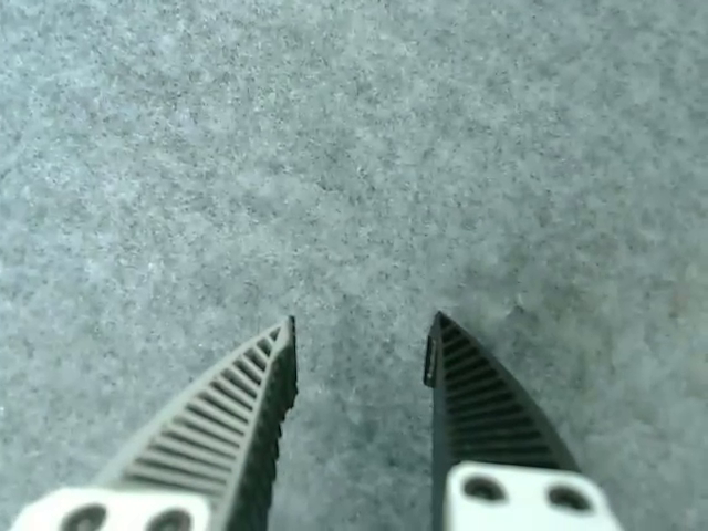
[request] Distance of the point at x=571, y=391 from camera < 7 cm?
[reply] No.
[request] Please verify whether the lens is less than 18 cm from the point at x=514, y=501.
[reply] Yes.
[request] In this picture, how far from the camera is the point at x=440, y=303? I need it in centimeters. Just the number.
[reply] 16.6
[request] From the camera, how far is the point at x=555, y=311? I need it in centimeters. Just the number.
[reply] 16.8
[request] Estimate the distance from the camera to the point at x=611, y=125. I need it in centimeters. Just the number.
[reply] 18.8
[request] How far is the point at x=449, y=381 from me, looking through this camera? I need it in centimeters. Just the number.
[reply] 10.6
[request] Taking 12 cm as the threshold, is the point at x=670, y=381 beyond it from the camera?
[reply] Yes.
